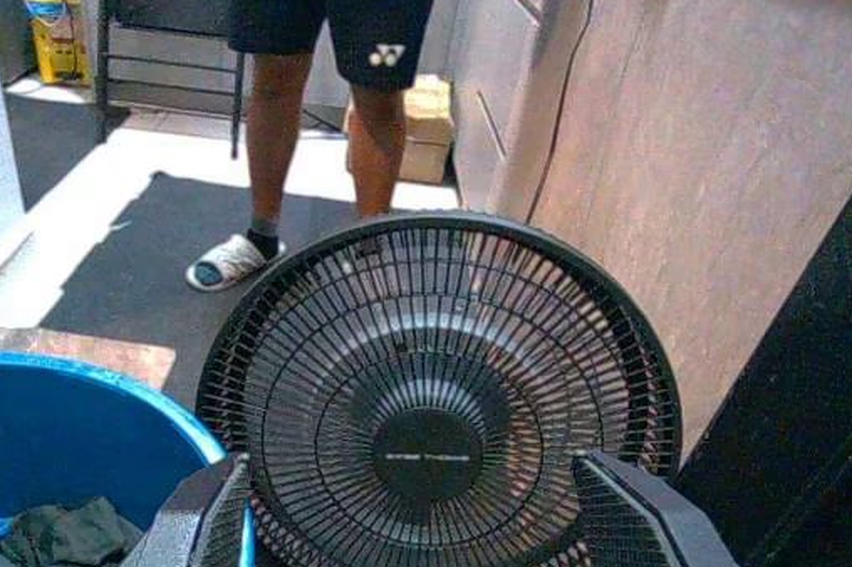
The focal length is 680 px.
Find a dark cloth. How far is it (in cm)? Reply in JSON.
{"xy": [374, 37], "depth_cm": 114.5}
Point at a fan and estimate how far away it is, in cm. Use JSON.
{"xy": [415, 376], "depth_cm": 47.8}
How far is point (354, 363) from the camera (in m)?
0.479
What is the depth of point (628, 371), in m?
0.458
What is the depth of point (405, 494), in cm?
51.6
